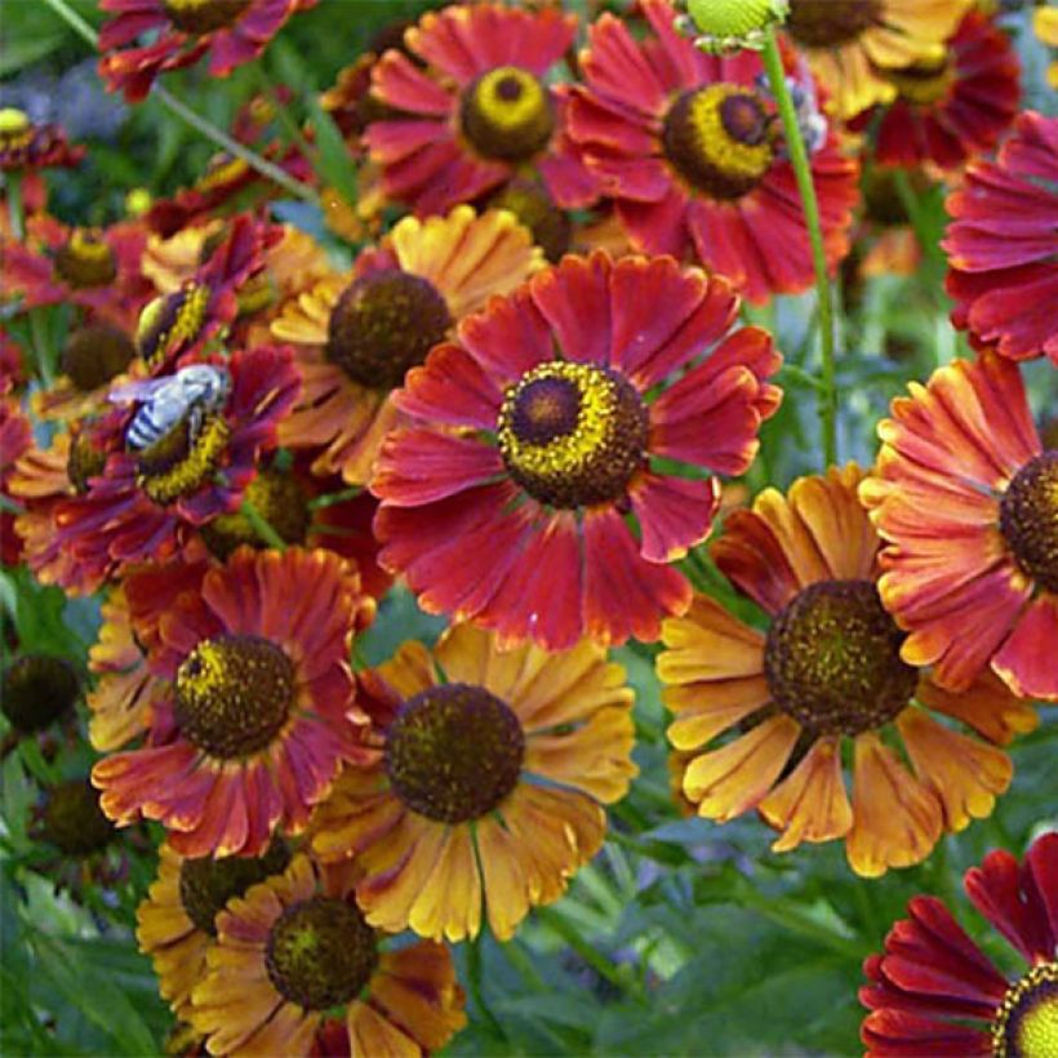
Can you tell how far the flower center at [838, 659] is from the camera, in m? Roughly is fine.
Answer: Roughly 0.38 m
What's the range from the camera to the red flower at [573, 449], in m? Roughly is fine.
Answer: Roughly 0.39 m
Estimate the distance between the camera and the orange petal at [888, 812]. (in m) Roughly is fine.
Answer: Roughly 0.38 m
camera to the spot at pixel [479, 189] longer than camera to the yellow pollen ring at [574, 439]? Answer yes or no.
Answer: Yes
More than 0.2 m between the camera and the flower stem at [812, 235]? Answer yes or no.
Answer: Yes
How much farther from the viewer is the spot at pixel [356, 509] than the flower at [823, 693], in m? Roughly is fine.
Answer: Roughly 0.06 m
